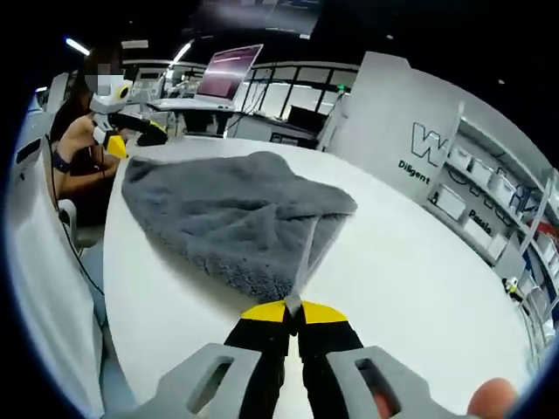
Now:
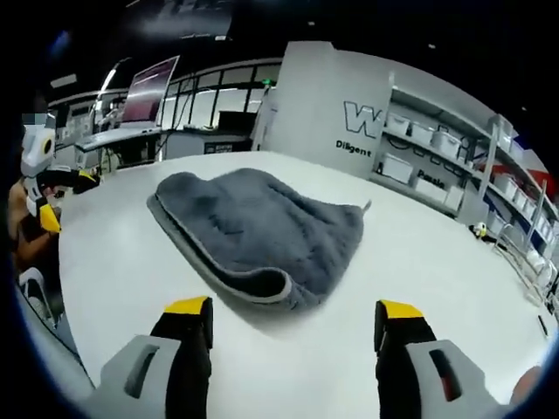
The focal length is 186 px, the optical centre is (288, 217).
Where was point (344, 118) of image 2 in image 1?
[411, 139]
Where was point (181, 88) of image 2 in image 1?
[255, 75]
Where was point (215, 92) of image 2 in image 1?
[289, 86]
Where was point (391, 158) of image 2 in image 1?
[447, 190]
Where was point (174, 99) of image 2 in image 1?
[247, 84]
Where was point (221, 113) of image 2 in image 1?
[292, 107]
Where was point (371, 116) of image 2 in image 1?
[437, 143]
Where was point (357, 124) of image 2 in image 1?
[422, 148]
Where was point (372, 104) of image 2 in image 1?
[439, 131]
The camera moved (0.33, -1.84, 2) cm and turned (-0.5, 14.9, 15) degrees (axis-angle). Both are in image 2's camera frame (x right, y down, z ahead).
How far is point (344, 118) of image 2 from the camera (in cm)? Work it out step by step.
Match in image 1: (411, 139)
Lens distortion: too large to triangulate
Depth ~ 233.0 cm
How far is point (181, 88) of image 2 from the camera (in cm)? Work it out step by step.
Match in image 1: (255, 75)
Lens distortion: too large to triangulate
Depth ~ 399.5 cm
